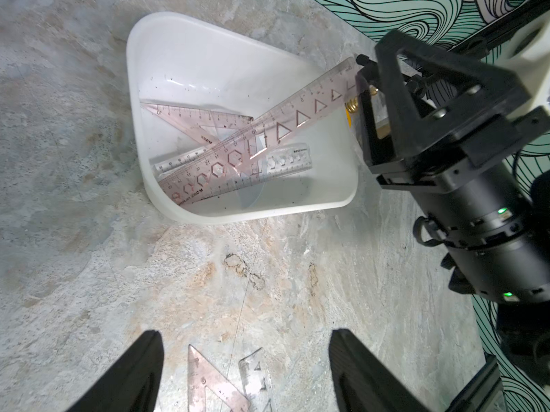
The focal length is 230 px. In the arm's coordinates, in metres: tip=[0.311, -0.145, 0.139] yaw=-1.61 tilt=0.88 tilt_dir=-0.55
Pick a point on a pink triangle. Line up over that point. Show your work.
Pink triangle: at (207, 381)
Going straight down, the gripper lands at: (170, 306)
Gap right in the image ≈ 0.038 m
Gap up in the image ≈ -0.063 m
Image right, in the arm's axes = (cos(yaw), sin(yaw)) = (cos(-1.61), sin(-1.61)) = (-0.039, -0.999)
Image up, in the arm's axes = (-sin(yaw), cos(yaw)) = (0.999, -0.039)
Move = gap right × image right + gap up × image up = 0.038 × (-0.039, -0.999) + (-0.063) × (0.999, -0.039) = (-0.064, -0.036) m
Target = tip + move = (0.311, -0.145) + (-0.064, -0.036) = (0.247, -0.181) m
Distance to move = √((-0.064)² + (-0.036)²) = 0.073 m
Lined up before the move (within 0.02 m)? 0.073 ≥ 0.02, so no
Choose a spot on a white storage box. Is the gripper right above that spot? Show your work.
White storage box: at (135, 107)
Going straight down, the gripper lands at: (170, 306)
Gap right in the image ≈ -0.049 m
Gap up in the image ≈ 0.125 m
Image right, in the arm's axes = (cos(yaw), sin(yaw)) = (cos(-1.61), sin(-1.61)) = (-0.039, -0.999)
Image up, in the arm's axes = (-sin(yaw), cos(yaw)) = (0.999, -0.039)
Move = gap right × image right + gap up × image up = -0.049 × (-0.039, -0.999) + 0.125 × (0.999, -0.039) = (0.127, 0.044) m
Target = tip + move = (0.311, -0.145) + (0.127, 0.044) = (0.438, -0.101) m
Distance to move = √(0.127² + 0.044²) = 0.134 m
Lined up (within 0.02 m)? 0.134 ≥ 0.02, so no
